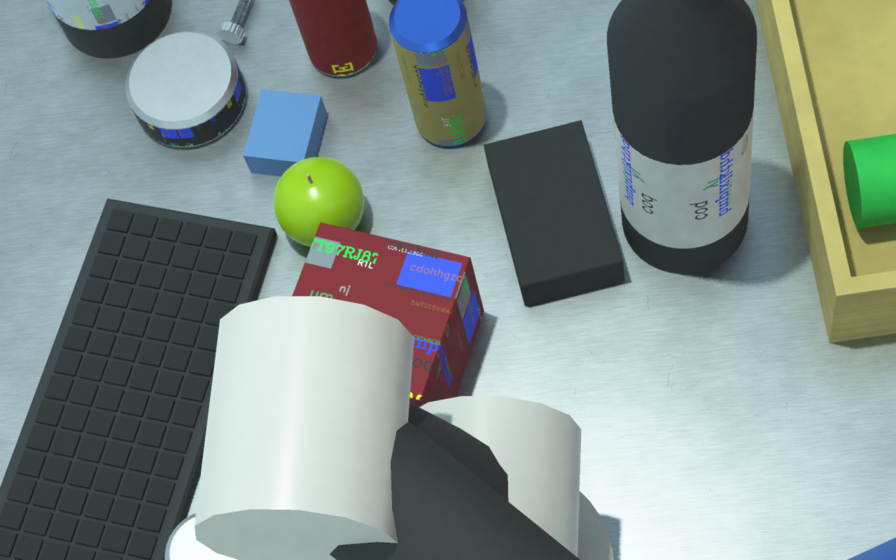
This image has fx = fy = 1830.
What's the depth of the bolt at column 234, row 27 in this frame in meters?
1.38 meters
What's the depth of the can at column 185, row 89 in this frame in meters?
1.34 meters
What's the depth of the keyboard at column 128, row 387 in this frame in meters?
1.27 meters
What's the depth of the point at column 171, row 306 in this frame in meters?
1.29 meters
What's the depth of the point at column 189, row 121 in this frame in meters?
1.33 meters
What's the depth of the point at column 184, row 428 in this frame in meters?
1.25 meters
